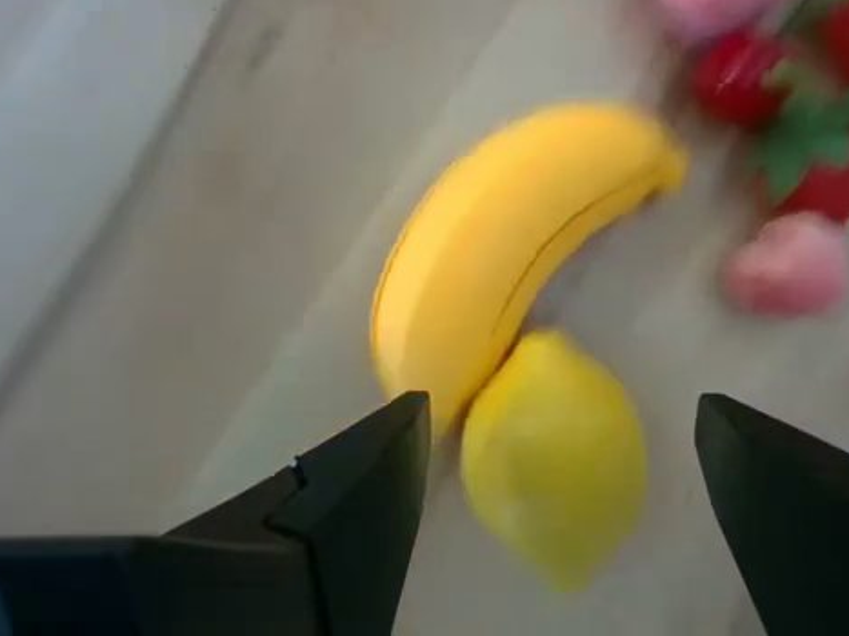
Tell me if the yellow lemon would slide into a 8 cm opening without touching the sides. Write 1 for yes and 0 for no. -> 1
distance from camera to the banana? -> The depth is 13.1 cm.
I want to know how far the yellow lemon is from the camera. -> About 12.9 cm from the camera.
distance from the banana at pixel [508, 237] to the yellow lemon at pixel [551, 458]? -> Just about 5.0 cm.
